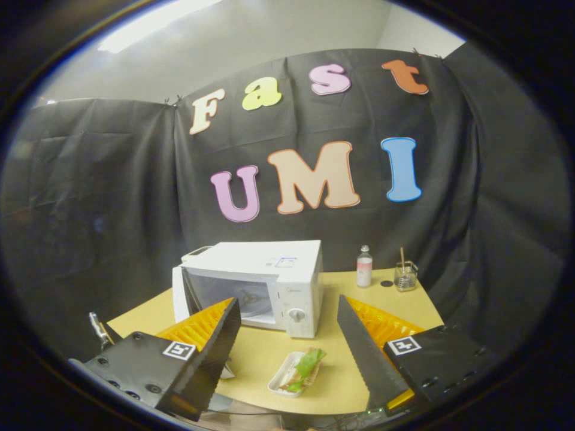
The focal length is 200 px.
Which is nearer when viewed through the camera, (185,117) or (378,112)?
(378,112)

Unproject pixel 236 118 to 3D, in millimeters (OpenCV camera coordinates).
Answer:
(-264, -568, 860)

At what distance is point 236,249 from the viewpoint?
639mm

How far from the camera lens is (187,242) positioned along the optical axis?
1.129m

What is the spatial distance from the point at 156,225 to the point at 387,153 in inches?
49.06

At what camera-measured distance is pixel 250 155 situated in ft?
2.843

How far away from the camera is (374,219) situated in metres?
0.753

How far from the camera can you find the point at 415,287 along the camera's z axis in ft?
1.940

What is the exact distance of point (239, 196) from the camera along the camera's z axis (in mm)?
927

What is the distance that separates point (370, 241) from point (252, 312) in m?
0.575

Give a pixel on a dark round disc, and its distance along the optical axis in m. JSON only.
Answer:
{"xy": [386, 284], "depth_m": 0.674}

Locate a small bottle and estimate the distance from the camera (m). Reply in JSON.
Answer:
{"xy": [363, 267], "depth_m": 0.678}

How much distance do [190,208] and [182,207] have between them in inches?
3.02

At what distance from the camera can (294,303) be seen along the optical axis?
41.1 cm

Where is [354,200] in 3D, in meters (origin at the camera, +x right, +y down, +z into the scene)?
(0.277, -0.072, 0.762)

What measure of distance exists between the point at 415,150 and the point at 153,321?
4.352ft

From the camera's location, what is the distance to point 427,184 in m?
0.644

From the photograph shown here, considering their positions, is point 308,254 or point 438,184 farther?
point 438,184

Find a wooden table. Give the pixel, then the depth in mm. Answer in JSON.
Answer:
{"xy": [333, 287], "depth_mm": 722}

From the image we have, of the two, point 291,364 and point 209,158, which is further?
point 209,158
